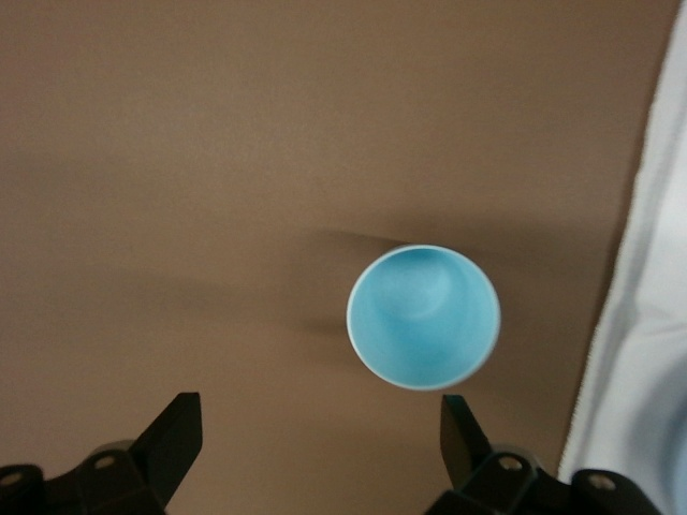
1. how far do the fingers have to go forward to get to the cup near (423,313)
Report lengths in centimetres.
Approximately 12.9 centimetres
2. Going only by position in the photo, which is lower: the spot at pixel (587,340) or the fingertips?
The fingertips
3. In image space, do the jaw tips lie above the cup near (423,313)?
No
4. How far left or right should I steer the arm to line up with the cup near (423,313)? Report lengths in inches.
Right 2.5 inches
